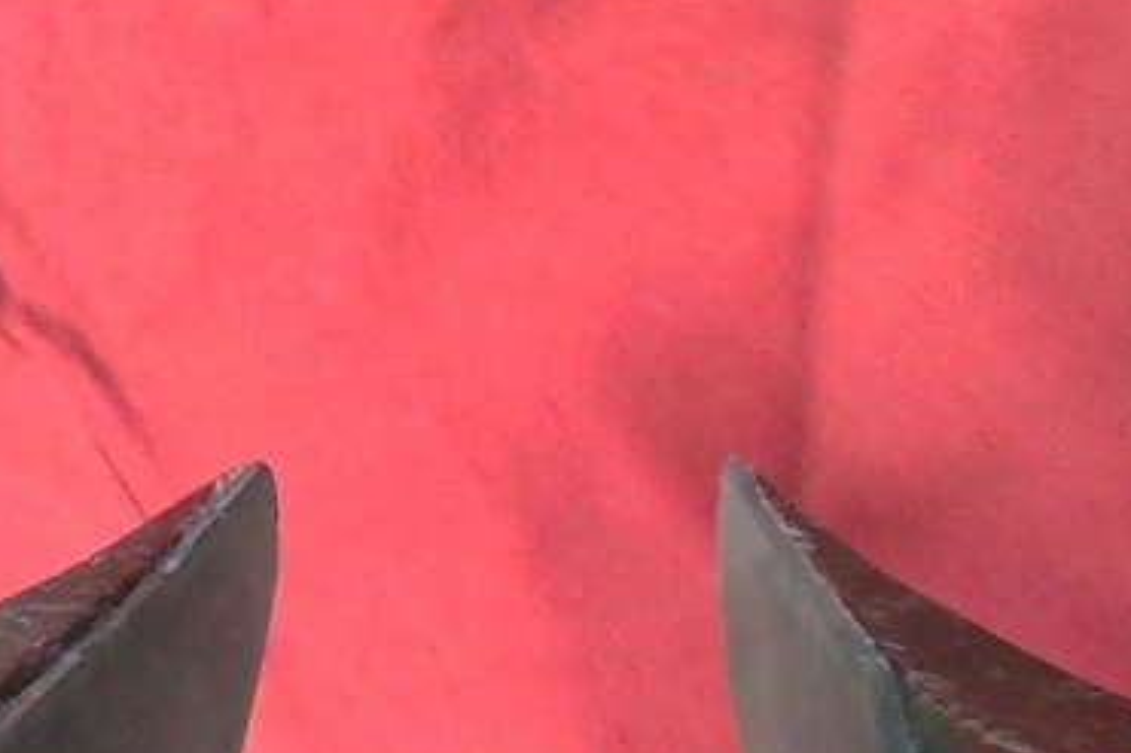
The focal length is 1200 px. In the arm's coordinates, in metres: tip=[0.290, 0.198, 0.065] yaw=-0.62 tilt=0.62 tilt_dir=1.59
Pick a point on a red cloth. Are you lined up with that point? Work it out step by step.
Red cloth: pixel (504, 77)
Where the gripper would land, going straight down: (624, 355)
Gap right in the picture: about -0.019 m
Gap up in the picture: about 0.043 m
Picture right, in the arm's axes = (cos(yaw), sin(yaw)) = (cos(-0.62), sin(-0.62)) = (0.814, -0.581)
Picture up, in the arm's axes = (-sin(yaw), cos(yaw)) = (0.581, 0.814)
Move = gap right * picture right + gap up * picture up = -0.019 * (0.814, -0.581) + 0.043 * (0.581, 0.814) = (0.010, 0.046) m
New position = tip + move = (0.290, 0.198) + (0.010, 0.046) = (0.300, 0.244) m
Length of the move = sqrt(0.010^2 + 0.046^2) = 0.047 m
Lined up (within 0.02 m)? 0.047 >= 0.02, so no
